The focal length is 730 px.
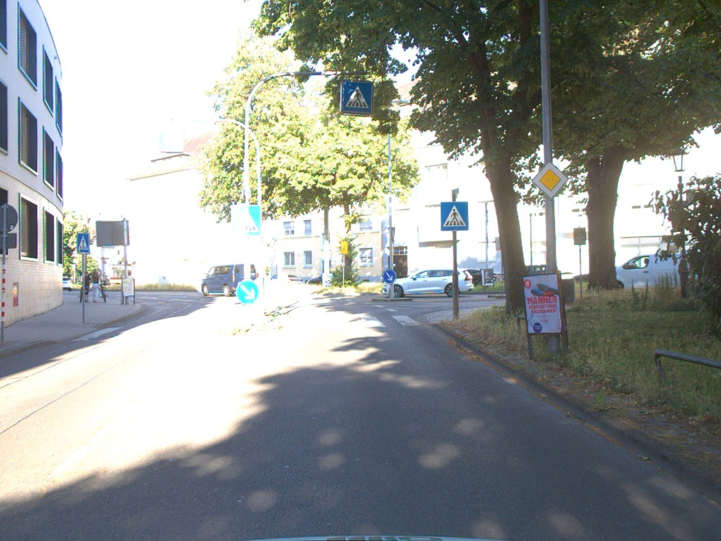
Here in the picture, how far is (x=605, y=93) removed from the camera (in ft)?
59.1

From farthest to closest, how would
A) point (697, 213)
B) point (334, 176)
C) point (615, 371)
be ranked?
point (334, 176)
point (697, 213)
point (615, 371)

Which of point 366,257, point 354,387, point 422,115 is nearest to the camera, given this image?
point 354,387

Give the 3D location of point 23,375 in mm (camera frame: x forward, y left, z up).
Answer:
(11436, 5345, -1589)

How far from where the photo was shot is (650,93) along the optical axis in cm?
1557

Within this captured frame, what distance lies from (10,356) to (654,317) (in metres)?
12.5

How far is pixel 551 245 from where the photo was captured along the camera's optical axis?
54765 mm

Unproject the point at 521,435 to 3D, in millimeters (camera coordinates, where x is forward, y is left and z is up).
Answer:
(6851, -1504, -1470)

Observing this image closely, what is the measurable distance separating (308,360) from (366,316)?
34.3ft

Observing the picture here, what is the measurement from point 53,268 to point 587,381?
26.1 meters

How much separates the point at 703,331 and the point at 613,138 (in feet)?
30.7

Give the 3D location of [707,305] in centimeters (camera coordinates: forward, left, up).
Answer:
(1080, -510, -49)

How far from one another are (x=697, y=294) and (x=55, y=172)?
92.1 feet

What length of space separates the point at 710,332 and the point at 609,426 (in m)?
5.14

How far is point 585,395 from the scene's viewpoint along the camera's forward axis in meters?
8.39

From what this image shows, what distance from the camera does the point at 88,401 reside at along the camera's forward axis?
27.9 ft

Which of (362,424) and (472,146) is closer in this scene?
(362,424)

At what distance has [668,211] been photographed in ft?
37.8

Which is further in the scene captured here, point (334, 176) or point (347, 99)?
point (334, 176)

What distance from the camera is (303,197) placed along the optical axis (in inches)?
1886

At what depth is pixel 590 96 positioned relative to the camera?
58.3ft

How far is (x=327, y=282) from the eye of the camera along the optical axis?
163ft

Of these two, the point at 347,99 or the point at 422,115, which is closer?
the point at 422,115
